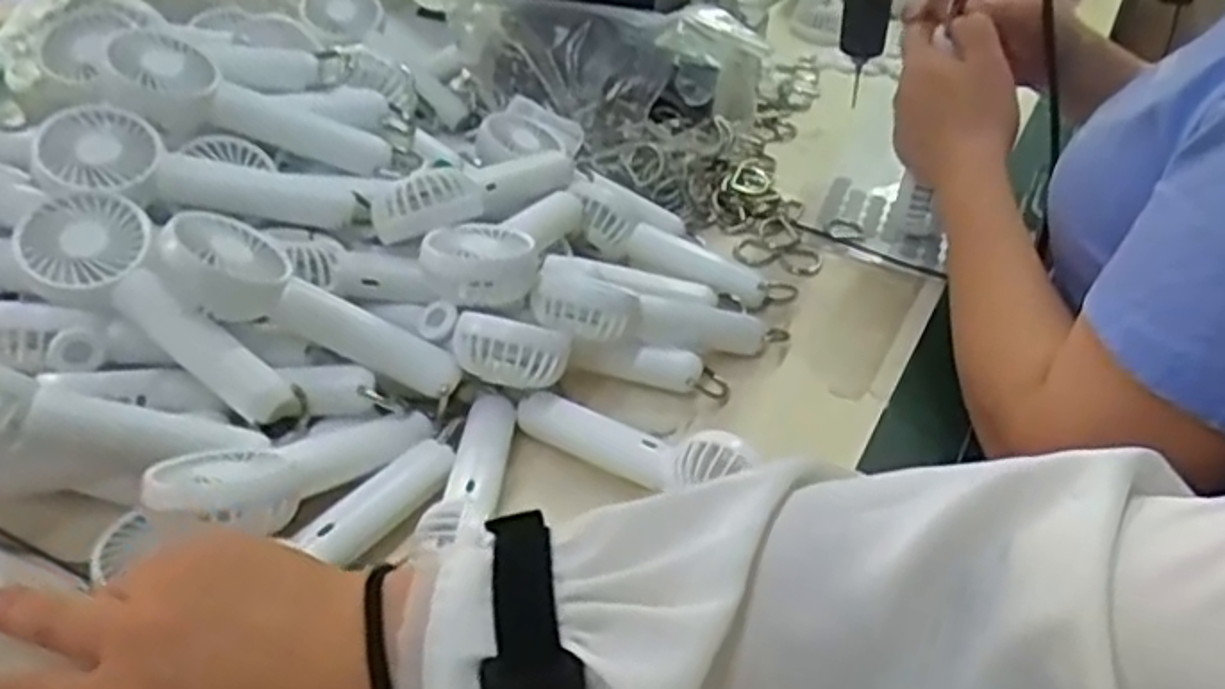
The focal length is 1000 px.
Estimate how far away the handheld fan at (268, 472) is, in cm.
45.4
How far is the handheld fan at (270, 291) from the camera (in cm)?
49.4
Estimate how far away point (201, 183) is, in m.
0.516
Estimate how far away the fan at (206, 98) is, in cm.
55.1
